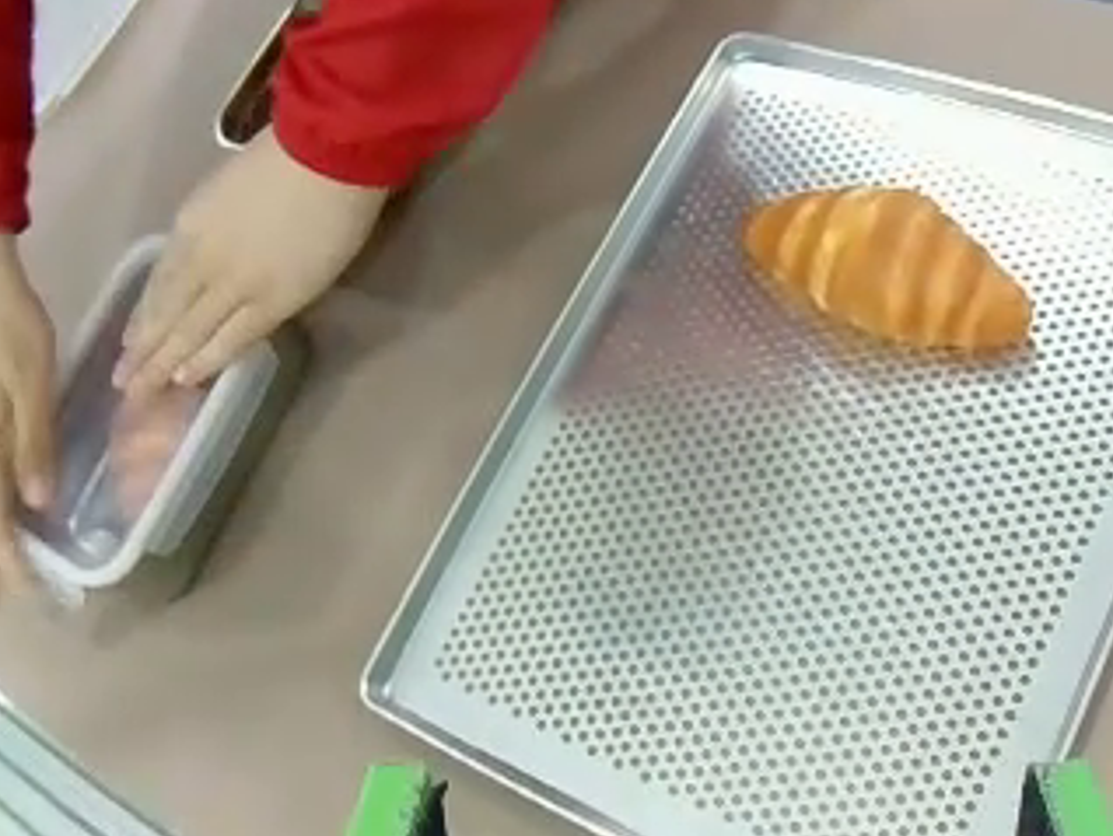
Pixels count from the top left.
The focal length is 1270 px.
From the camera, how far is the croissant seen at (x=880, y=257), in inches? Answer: 21.9 inches.
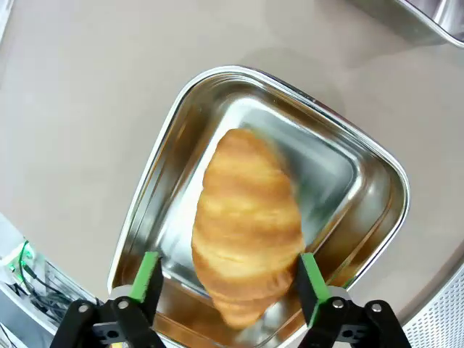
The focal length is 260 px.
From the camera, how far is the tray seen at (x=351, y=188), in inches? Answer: 6.4 inches.
